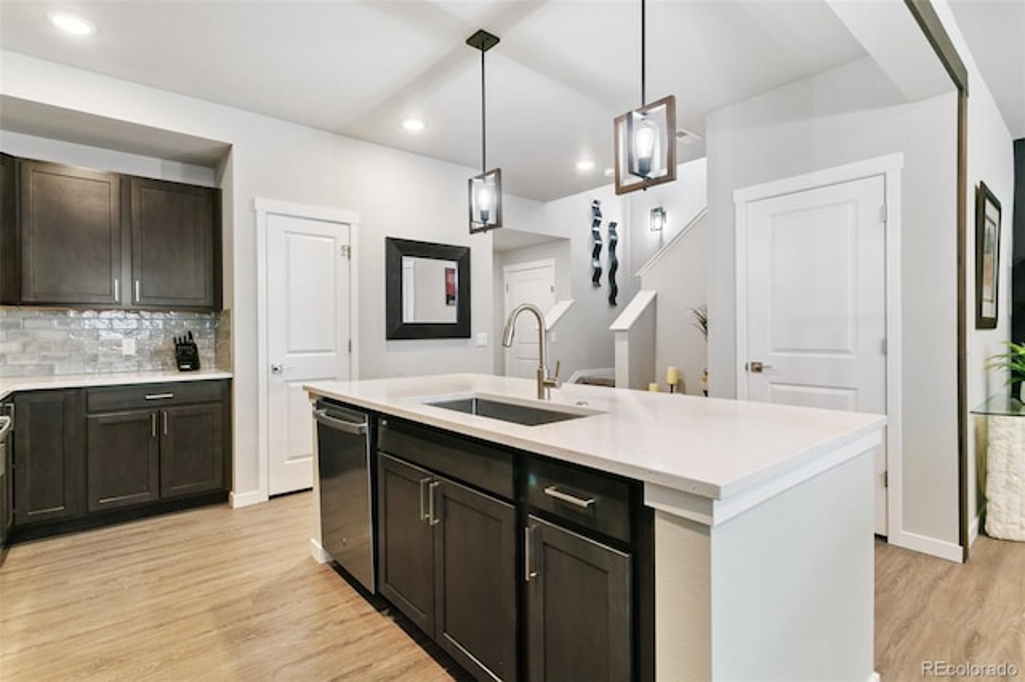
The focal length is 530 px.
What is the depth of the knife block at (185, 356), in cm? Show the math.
Opposite edges: (182, 336), (182, 372)
Real span ≈ 25.1 cm
Span in pixels = 372 − 336 = 36 px
Depth = focal length × real span / span in pixels = 530 × 25.1 / 36 = 369.5 cm
